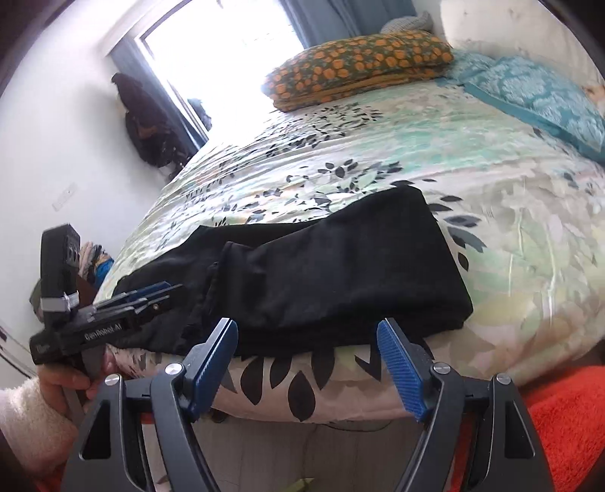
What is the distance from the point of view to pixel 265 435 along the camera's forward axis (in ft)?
1.770

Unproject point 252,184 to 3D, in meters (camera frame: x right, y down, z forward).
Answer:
(-0.131, -0.187, 0.539)

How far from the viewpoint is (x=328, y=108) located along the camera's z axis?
0.846 metres

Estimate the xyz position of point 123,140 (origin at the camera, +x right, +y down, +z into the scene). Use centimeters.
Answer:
(-203.8, -134.3, 173.5)

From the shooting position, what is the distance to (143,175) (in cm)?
205.3

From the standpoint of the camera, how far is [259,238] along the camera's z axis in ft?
1.075

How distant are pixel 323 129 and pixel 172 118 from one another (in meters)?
2.415

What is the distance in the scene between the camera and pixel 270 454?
49.4 centimetres

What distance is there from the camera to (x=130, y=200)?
1896 mm

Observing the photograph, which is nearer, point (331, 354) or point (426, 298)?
point (426, 298)

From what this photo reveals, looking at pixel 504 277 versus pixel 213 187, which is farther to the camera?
pixel 213 187

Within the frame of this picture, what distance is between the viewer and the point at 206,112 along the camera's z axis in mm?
2649

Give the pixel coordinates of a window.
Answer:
(219, 49)

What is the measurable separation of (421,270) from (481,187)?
7.82 inches

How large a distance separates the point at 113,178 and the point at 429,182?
8.720 ft

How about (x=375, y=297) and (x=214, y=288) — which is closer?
(x=375, y=297)

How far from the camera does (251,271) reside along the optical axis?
27.5 cm

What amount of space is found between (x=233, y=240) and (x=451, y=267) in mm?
298

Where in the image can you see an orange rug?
[567, 416]
